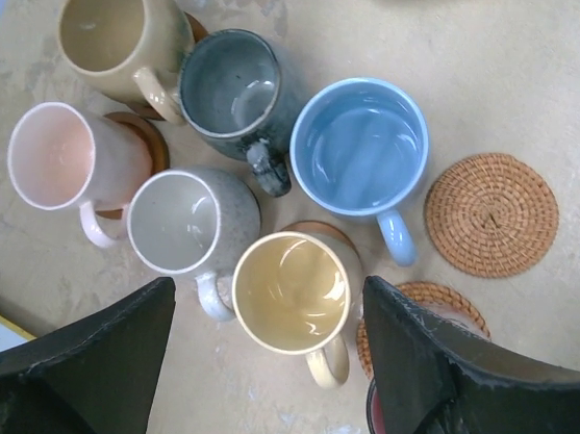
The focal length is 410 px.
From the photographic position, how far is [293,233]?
0.265 metres

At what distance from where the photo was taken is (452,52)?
1.109 ft

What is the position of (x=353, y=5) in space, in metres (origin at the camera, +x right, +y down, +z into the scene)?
(0.057, -0.189, 0.361)

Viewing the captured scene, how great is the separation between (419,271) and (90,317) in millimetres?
288

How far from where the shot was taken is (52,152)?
35.7cm

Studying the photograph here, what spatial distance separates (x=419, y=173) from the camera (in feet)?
0.831

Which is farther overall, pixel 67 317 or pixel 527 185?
pixel 67 317

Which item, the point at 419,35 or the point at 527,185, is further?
the point at 419,35

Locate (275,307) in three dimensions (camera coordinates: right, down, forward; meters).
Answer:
(-0.012, 0.073, 0.325)

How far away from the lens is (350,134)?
34.1 centimetres

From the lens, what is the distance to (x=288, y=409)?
36.8cm

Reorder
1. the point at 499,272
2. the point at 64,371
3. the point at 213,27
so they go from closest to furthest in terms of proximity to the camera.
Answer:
1. the point at 64,371
2. the point at 499,272
3. the point at 213,27

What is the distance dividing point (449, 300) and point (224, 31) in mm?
271

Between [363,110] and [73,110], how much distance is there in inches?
9.11

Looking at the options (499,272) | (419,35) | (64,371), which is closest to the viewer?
(64,371)

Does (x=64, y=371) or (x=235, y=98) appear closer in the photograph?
(x=64, y=371)

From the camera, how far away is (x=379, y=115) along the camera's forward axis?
0.331 m

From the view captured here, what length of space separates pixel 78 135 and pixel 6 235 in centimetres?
19.0

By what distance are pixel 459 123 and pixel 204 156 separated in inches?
9.17

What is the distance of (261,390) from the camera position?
0.375 m

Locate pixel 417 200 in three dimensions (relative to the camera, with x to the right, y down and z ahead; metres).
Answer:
(0.108, -0.014, 0.343)

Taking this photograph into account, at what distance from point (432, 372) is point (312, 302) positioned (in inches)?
11.24

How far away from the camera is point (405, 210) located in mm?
345
